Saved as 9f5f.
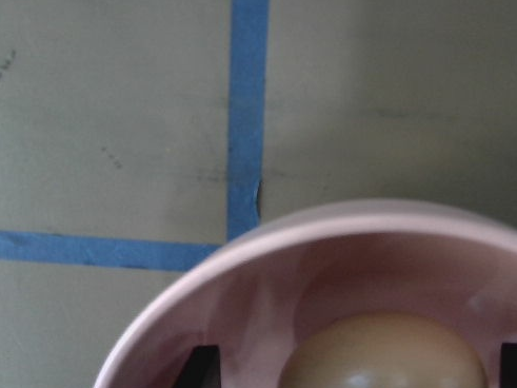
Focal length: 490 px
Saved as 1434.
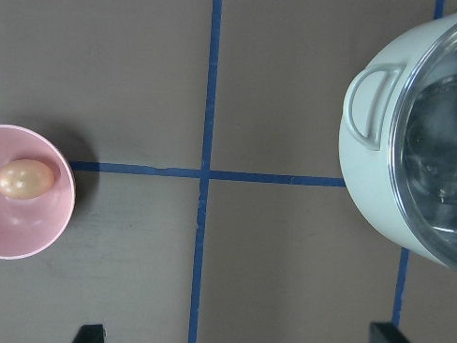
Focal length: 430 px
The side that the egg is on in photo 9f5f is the right.
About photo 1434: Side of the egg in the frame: left.
